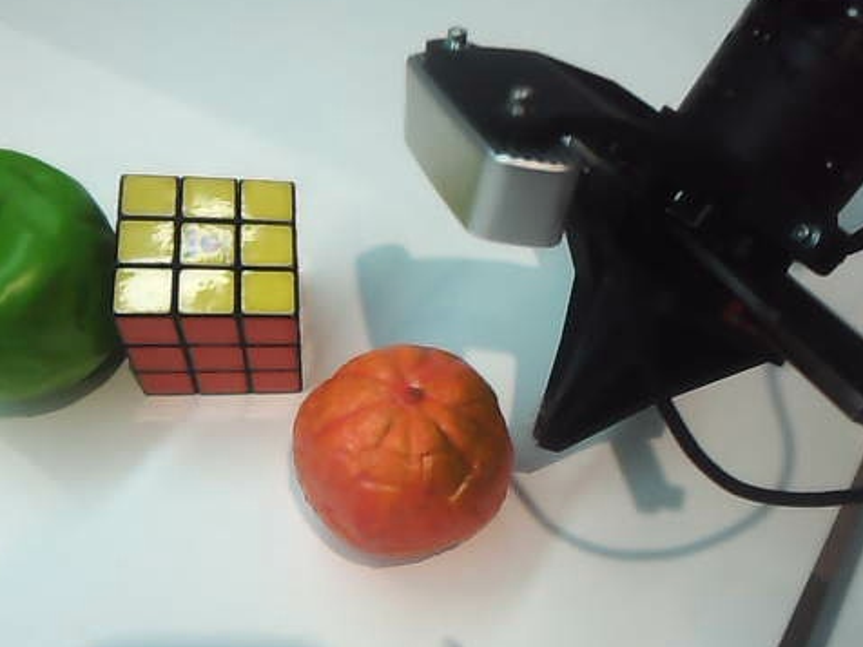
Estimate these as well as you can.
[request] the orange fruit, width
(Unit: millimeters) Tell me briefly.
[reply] To grasp the orange fruit, the gripper must open about 67 millimeters.
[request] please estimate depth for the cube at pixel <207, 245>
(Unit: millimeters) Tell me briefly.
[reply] The camera sees the cube at pixel <207, 245> at a depth of 275 millimeters.
